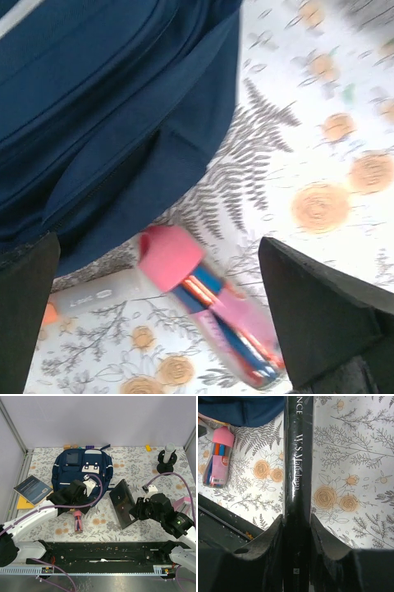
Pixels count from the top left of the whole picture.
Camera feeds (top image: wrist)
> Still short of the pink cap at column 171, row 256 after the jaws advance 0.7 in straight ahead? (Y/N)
Y
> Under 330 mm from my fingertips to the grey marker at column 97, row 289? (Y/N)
Y
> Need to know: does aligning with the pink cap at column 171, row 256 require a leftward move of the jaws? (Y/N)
N
